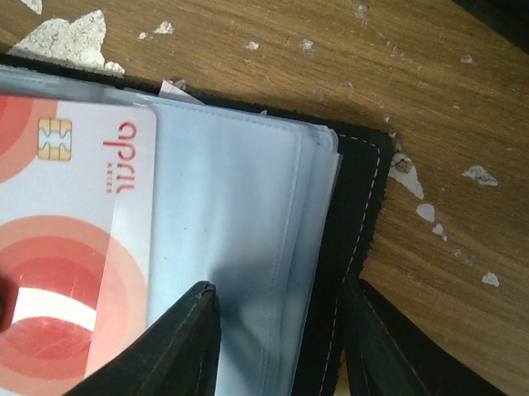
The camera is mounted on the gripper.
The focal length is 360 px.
Does the end effector have to travel left to line up with the credit card at (69, 232)? (Y/N)

Y

How far in front of the tool tip does the credit card at (69, 232) sit along the tool axis, ignoring sideways offset? Reply in plain English.

Looks like 10 millimeters.

Is the tool tip left of the open card holder at (242, 223)? (Y/N)

N

In the wrist image, what vertical offset does the credit card at (69, 232) have from the end effector's pointing axis? Reply in plain English.

I'd say 15 millimeters up.

Does the end effector need a leftward or rightward shift to align with the white scraps at (65, 36)? Reply in plain English.

For the white scraps at (65, 36), it's left.

How far must you still advance to be level with the white scraps at (65, 36)? Reply in plain English.

Still 48 millimeters.

How far past the fingertips, in the pointing direction, is the open card holder at (242, 223)? Reply in plain English.

6 millimeters from the fingertips.

